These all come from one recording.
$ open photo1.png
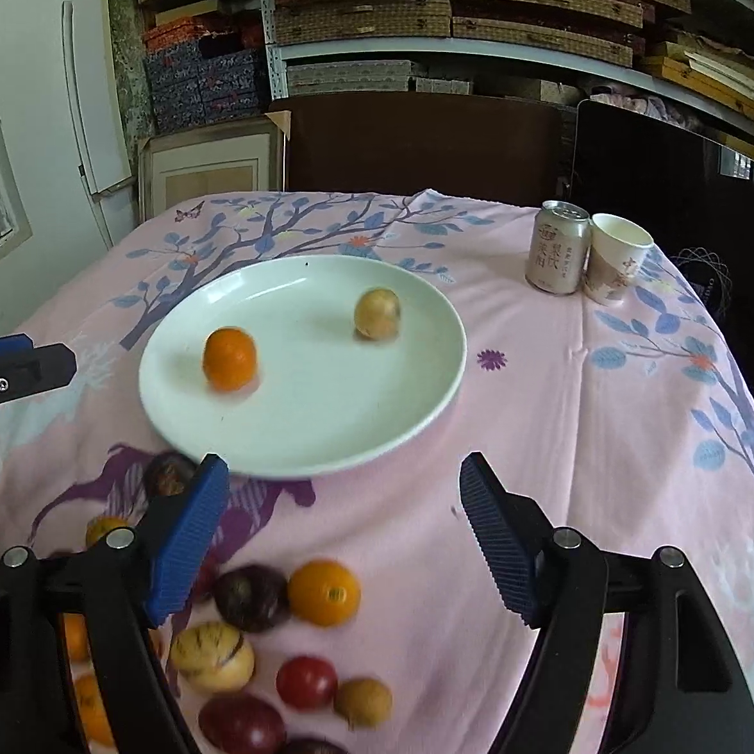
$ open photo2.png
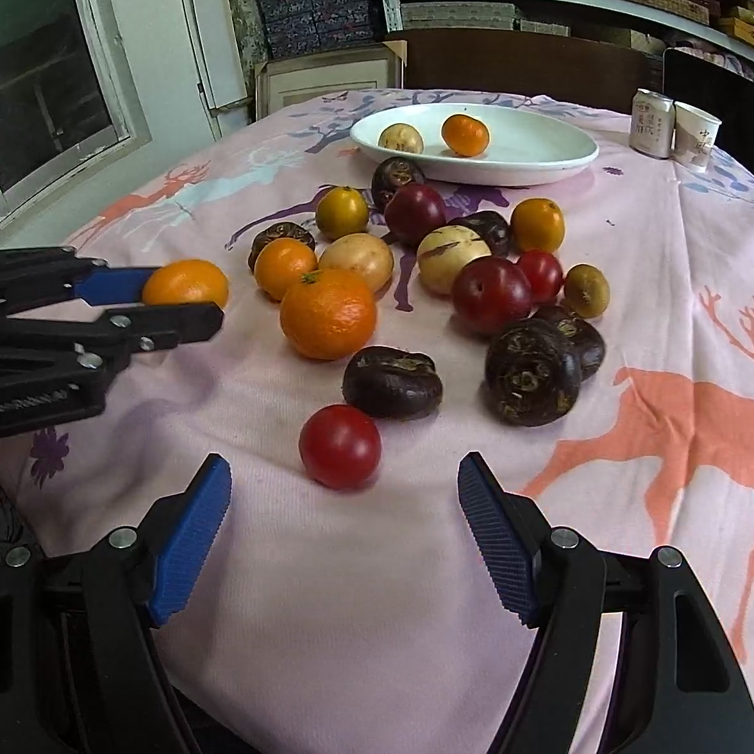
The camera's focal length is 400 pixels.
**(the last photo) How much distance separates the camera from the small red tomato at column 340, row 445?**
About 13.2cm

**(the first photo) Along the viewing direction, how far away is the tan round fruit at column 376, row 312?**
About 32.4cm

